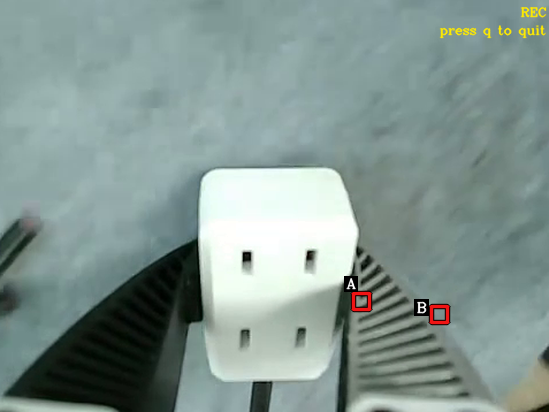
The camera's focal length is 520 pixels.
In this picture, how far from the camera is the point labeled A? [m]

0.102 metres.

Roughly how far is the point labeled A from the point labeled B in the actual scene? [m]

0.067 metres.

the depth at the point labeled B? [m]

0.159 metres.

